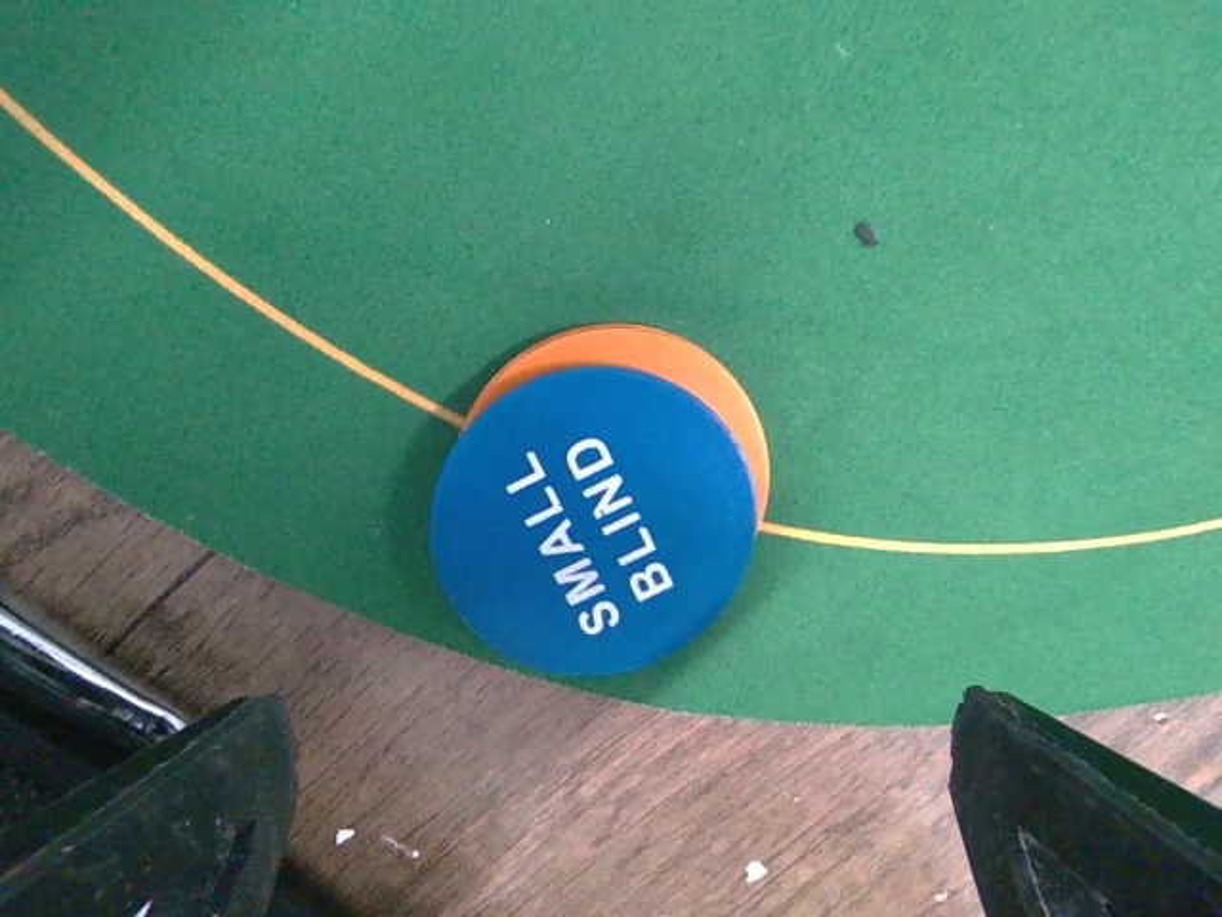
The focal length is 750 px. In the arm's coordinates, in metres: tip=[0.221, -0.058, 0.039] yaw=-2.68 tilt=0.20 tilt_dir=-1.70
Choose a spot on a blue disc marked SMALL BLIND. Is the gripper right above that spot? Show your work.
Blue disc marked SMALL BLIND: at (594, 522)
Going straight down, the gripper lands at: (607, 650)
Gap right in the image ≈ -0.001 m
Gap up in the image ≈ 0.022 m
Image right, in the arm's axes = (cos(yaw), sin(yaw)) = (cos(-2.68), sin(-2.68)) = (-0.895, -0.445)
Image up, in the arm's axes = (-sin(yaw), cos(yaw)) = (0.445, -0.895)
Move = gap right × image right + gap up × image up = -0.001 × (-0.895, -0.445) + 0.022 × (0.445, -0.895) = (0.011, -0.019) m
Goal = tip + move = (0.221, -0.058) + (0.011, -0.019) = (0.232, -0.077) m
Length of the move = √(0.011² + (-0.019)²) = 0.022 m
Lined up (within 0.02 m)? 0.022 ≥ 0.02, so no
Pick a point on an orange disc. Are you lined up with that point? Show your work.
Orange disc: at (669, 365)
Going straight down, the gripper lands at: (607, 650)
Gap right in the image ≈ 0.010 m
Gap up in the image ≈ 0.043 m
Image right, in the arm's axes = (cos(yaw), sin(yaw)) = (cos(-2.68), sin(-2.68)) = (-0.895, -0.445)
Image up, in the arm's axes = (-sin(yaw), cos(yaw)) = (0.445, -0.895)
Move = gap right × image right + gap up × image up = 0.010 × (-0.895, -0.445) + 0.043 × (0.445, -0.895) = (0.010, -0.043) m
Goal = tip + move = (0.221, -0.058) + (0.010, -0.043) = (0.231, -0.101) m
Length of the move = √(0.010² + (-0.043)²) = 0.044 m
Lined up (within 0.02 m)? 0.044 ≥ 0.02, so no
